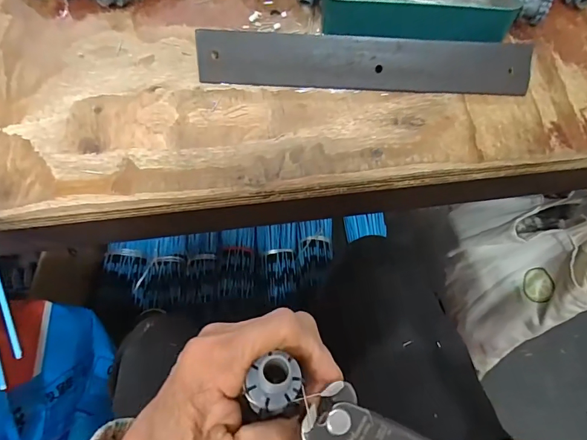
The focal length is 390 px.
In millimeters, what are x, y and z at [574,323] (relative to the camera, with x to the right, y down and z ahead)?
(703, 258, 949)

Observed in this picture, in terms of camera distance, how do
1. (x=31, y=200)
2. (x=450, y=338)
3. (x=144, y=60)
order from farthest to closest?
1. (x=450, y=338)
2. (x=144, y=60)
3. (x=31, y=200)

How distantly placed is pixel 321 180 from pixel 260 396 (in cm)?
14.5

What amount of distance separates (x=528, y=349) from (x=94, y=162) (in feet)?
3.509

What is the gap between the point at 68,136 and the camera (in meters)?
0.286

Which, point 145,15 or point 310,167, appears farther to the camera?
point 145,15

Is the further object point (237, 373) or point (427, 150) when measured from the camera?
point (427, 150)

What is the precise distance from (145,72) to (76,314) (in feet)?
1.460

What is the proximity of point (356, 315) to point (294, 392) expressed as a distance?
0.197 meters

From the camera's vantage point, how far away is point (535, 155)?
273 millimetres

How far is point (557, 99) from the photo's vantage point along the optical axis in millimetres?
297

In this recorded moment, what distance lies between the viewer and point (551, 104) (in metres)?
0.294

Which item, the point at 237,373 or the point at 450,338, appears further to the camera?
the point at 450,338

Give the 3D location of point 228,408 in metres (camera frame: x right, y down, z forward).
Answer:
(-0.028, 0.082, 0.173)

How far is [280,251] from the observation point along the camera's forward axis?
0.990 m

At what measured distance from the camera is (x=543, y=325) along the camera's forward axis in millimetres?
541

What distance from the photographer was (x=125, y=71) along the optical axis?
31.4cm

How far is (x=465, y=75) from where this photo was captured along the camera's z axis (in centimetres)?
29.7

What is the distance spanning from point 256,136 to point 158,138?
69 millimetres

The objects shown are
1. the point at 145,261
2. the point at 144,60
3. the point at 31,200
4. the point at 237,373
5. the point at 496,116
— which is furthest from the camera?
the point at 145,261

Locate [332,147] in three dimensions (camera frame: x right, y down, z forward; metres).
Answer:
(0.028, -0.052, 0.278)

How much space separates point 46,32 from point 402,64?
0.937ft

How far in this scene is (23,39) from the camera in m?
0.329
